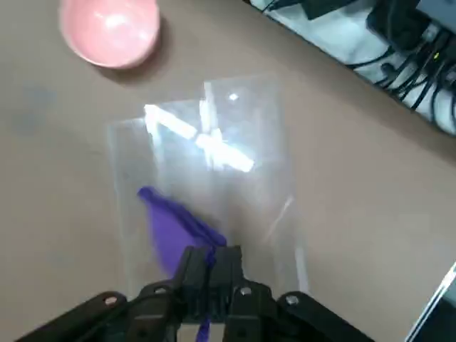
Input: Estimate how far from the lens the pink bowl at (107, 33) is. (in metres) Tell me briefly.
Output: About 0.425 m from the camera.
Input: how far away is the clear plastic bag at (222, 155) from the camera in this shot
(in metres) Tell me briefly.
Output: Maybe 0.427 m.
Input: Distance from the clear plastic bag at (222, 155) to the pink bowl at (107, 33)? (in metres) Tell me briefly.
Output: 0.261 m
